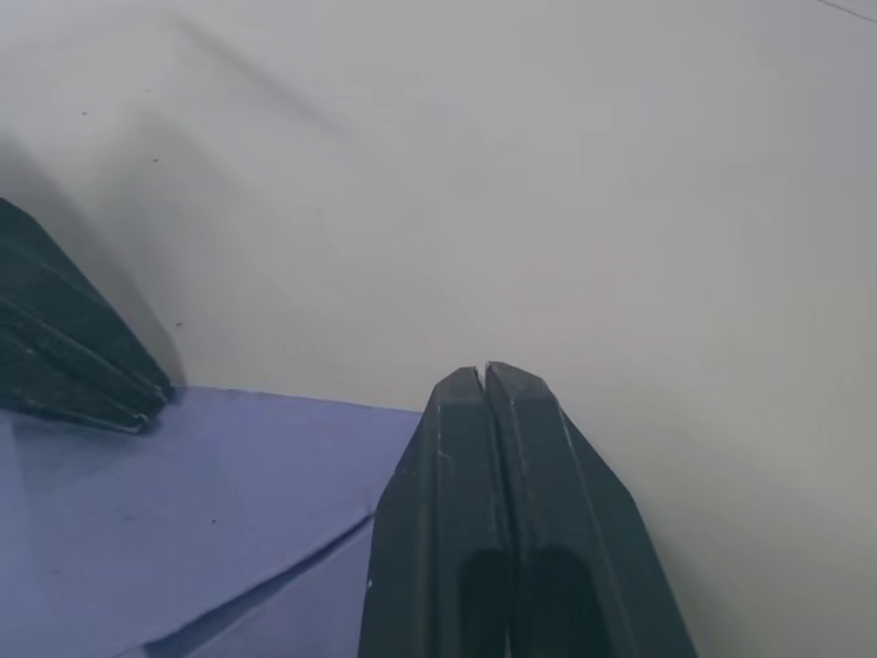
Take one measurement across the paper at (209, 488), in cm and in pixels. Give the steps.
True size: about 3.9 cm
Endpoints: (209, 390), (209, 610)
Apparent size = 610 - 390 = 220 px
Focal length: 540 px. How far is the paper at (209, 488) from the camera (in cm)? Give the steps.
Distance = focal length * true size / apparent size = 540 * 3.9 / 220 = 9.6 cm
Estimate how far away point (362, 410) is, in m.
0.100
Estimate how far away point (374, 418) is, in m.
0.099
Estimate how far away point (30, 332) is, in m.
0.088
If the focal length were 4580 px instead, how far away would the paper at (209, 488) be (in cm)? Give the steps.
Distance = focal length * true size / apparent size = 4580 * 3.9 / 220 = 81.2 cm
